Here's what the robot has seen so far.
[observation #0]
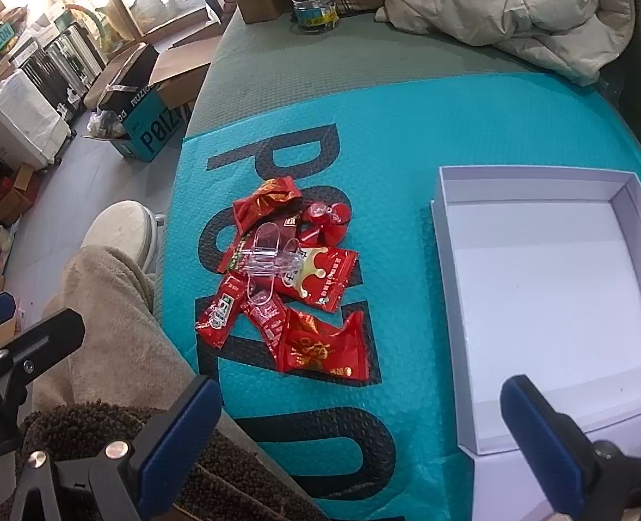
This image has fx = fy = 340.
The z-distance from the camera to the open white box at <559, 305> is 22.7 cm.
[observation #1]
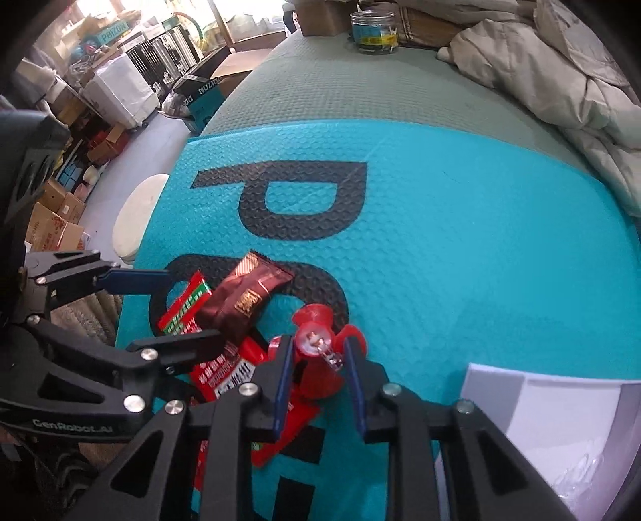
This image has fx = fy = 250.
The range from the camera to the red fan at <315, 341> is 11.1 cm.
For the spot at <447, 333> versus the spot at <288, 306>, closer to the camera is the spot at <447, 333>.
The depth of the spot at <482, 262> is 13.8 cm.
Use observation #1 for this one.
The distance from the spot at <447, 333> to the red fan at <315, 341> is 8.1 cm.
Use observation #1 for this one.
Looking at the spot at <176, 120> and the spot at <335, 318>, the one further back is the spot at <176, 120>.
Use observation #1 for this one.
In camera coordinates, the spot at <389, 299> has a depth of 14.3 cm.
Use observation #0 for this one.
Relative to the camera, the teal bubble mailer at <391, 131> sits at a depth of 35.2 cm.
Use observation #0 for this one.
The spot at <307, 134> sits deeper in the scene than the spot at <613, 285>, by 16.3 cm.
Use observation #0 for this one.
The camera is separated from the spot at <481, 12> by 36.8 cm.
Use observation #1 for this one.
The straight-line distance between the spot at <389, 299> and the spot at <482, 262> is 7.2 cm.
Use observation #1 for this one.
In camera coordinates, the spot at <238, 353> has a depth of 13.9 cm.
